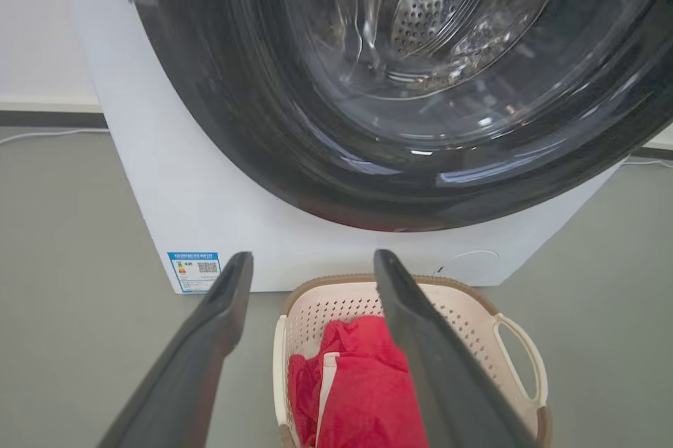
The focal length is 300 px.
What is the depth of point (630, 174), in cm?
96.9
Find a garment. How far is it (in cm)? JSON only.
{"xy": [371, 412], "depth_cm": 36.6}
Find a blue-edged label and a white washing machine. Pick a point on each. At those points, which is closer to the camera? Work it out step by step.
Blue-edged label: at (197, 265), depth ~ 45.3 cm
White washing machine: at (341, 128), depth ~ 30.1 cm
Comparison: 30.1 < 45.3
Closer: white washing machine
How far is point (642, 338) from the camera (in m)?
0.55
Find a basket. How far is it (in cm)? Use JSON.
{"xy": [338, 297], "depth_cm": 43.9}
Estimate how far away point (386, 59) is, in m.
0.29
